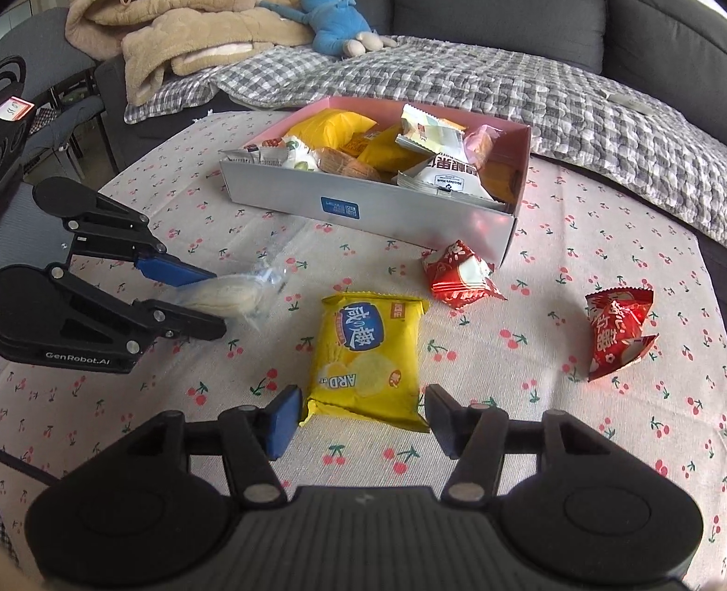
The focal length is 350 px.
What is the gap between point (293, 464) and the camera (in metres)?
0.153

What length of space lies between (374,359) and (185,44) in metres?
0.827

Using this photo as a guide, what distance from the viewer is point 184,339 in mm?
207

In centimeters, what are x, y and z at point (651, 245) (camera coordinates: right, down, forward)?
(28.5, -5.4, 25.2)

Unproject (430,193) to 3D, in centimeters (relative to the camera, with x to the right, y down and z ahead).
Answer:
(4.7, -7.1, 23.1)

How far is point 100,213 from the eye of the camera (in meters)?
0.166

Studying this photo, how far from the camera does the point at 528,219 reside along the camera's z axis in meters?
0.275

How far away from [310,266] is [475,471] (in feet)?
0.655

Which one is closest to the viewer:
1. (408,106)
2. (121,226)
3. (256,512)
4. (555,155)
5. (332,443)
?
(256,512)

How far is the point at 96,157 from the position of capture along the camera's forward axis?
170.6 cm

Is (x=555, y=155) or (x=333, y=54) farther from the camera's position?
(x=333, y=54)

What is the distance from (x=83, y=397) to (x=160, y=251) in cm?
12.5

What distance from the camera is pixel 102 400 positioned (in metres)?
0.180

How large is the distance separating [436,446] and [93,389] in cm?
23.3

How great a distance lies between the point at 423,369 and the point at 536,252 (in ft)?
0.462

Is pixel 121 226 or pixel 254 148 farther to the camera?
pixel 254 148

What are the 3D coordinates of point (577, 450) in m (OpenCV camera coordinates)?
(0.054, 0.038, 0.068)

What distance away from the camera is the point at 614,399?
161 millimetres

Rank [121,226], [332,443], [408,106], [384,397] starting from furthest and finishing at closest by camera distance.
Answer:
[408,106] > [121,226] > [332,443] > [384,397]

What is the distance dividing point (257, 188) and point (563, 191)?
30.2cm

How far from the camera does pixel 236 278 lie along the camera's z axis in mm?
195

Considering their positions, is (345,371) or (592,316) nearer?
(345,371)

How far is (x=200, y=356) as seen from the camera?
0.197 m
